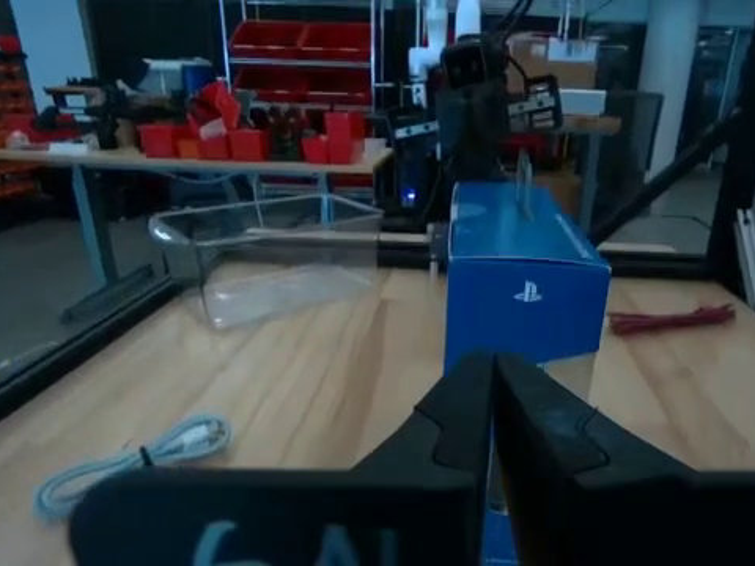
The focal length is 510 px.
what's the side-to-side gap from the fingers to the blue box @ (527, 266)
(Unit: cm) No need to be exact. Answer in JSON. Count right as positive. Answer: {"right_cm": 2}
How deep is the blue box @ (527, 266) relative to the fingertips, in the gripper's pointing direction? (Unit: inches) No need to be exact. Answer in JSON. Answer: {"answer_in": 4}
